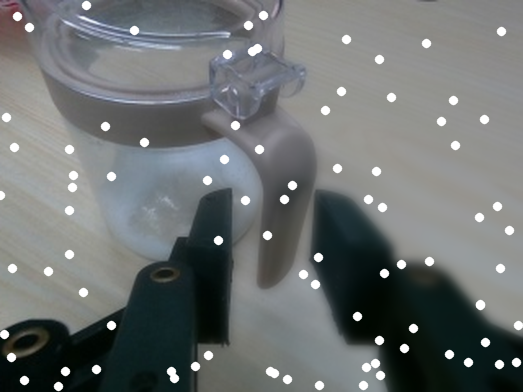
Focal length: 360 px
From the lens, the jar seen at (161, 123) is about 10 cm away.
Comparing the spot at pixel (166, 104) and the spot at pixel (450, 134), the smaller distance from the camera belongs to the spot at pixel (166, 104).
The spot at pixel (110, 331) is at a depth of 6 cm.
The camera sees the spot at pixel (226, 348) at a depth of 14 cm.
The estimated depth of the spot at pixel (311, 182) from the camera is 10 cm.
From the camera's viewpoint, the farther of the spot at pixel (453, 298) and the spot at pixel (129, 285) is the spot at pixel (129, 285).
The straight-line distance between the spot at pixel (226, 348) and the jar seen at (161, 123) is 9 cm.
